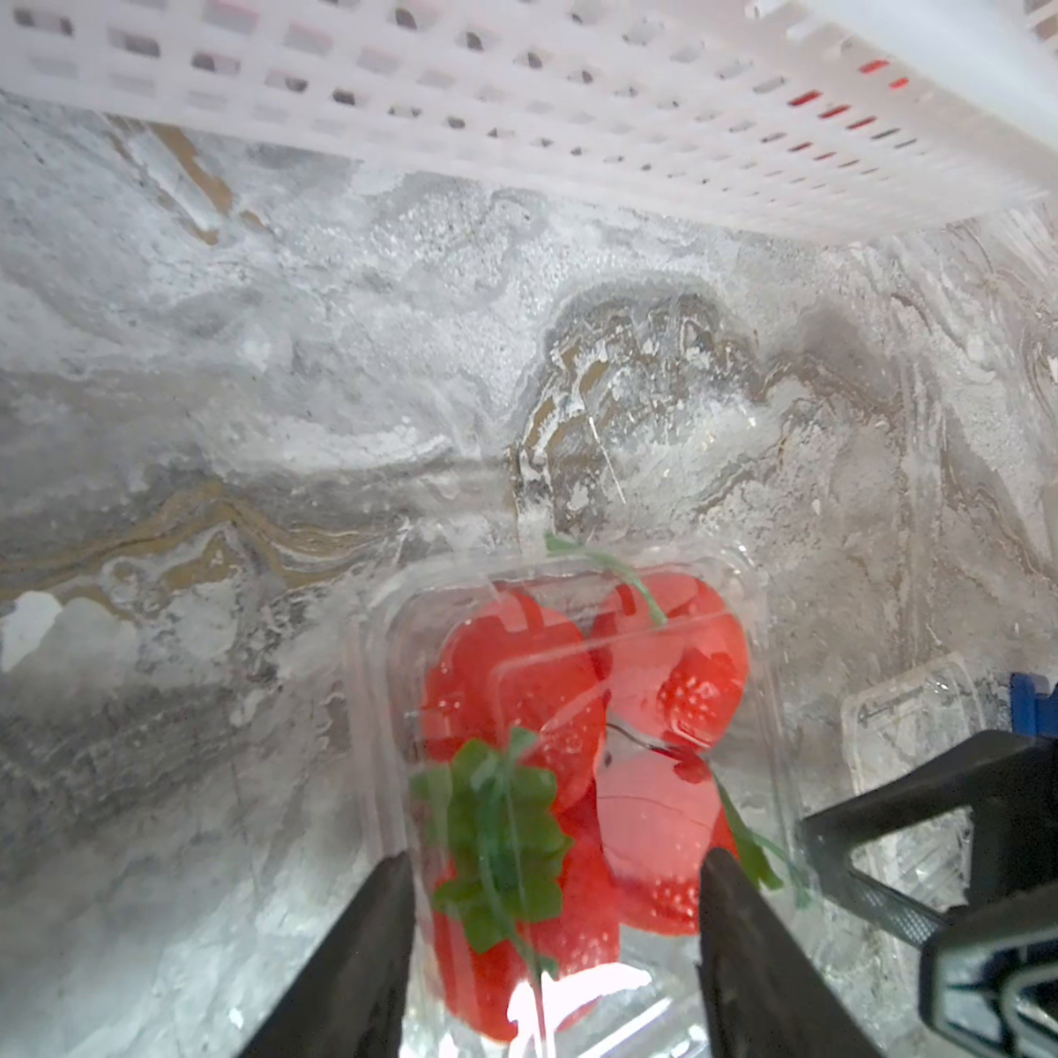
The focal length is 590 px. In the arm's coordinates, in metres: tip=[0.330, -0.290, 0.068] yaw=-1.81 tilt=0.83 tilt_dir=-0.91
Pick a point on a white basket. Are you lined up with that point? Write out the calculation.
White basket: pixel (827, 119)
Going straight down, the gripper lands at: (429, 802)
Gap right in the picture ≈ 0.051 m
Gap up in the picture ≈ 0.135 m
Picture right, in the arm's axes = (cos(yaw), sin(yaw)) = (cos(-1.81), sin(-1.81)) = (-0.237, -0.972)
Picture up, in the arm's axes = (-sin(yaw), cos(yaw)) = (0.972, -0.237)
Move = gap right × picture right + gap up × picture up = 0.051 × (-0.237, -0.972) + 0.135 × (0.972, -0.237) = (0.119, -0.082) m
Goal = tip + move = (0.330, -0.290) + (0.119, -0.082) = (0.449, -0.372) m
Length of the move = √(0.119² + (-0.082)²) = 0.145 m
Lined up (within 0.02 m)? 0.145 ≥ 0.02, so no
